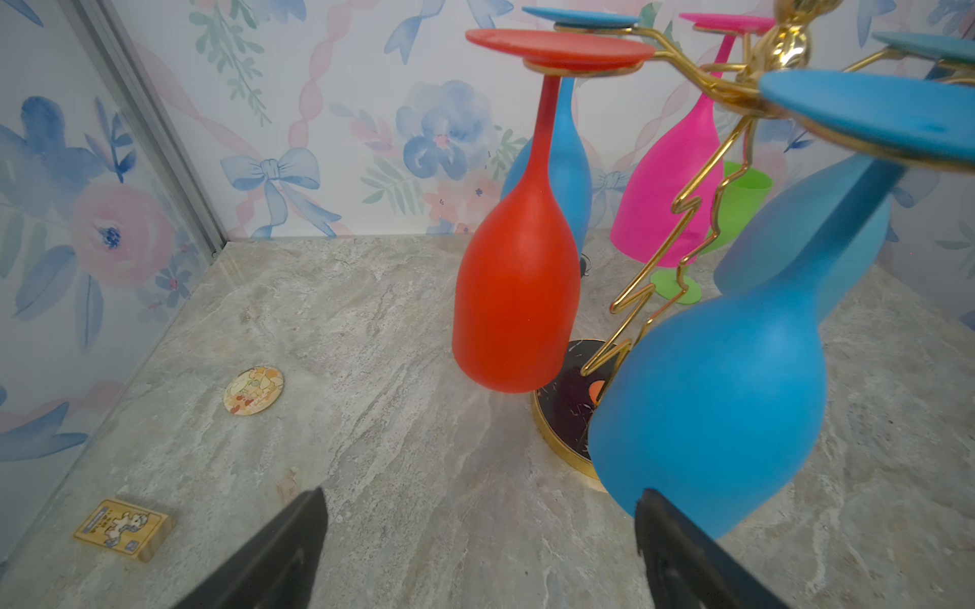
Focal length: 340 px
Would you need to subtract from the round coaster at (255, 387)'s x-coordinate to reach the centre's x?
no
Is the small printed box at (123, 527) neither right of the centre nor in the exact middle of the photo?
yes
